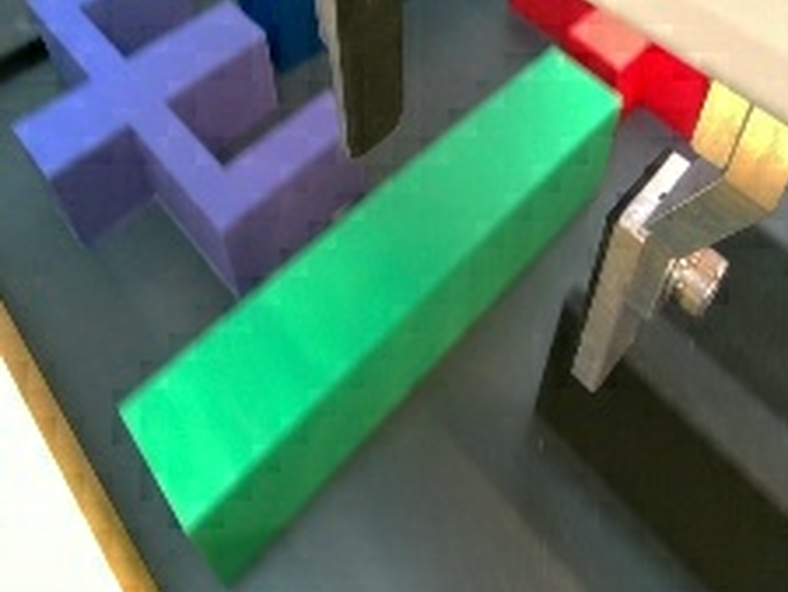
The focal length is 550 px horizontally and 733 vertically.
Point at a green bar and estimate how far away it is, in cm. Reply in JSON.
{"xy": [239, 432], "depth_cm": 15.1}
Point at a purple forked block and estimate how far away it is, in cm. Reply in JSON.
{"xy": [162, 92], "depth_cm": 22.3}
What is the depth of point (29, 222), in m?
0.229
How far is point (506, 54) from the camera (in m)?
0.296
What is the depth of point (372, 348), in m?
0.166
